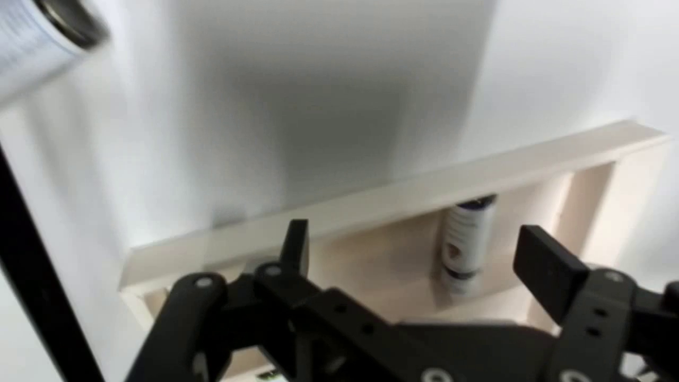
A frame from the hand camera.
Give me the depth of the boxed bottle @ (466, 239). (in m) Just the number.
0.211

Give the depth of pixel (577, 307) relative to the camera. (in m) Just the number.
0.093

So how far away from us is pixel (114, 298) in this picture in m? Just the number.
0.192

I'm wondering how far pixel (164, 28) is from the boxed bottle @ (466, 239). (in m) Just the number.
0.171

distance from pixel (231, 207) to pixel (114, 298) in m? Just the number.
0.077

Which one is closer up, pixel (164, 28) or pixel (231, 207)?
pixel (164, 28)

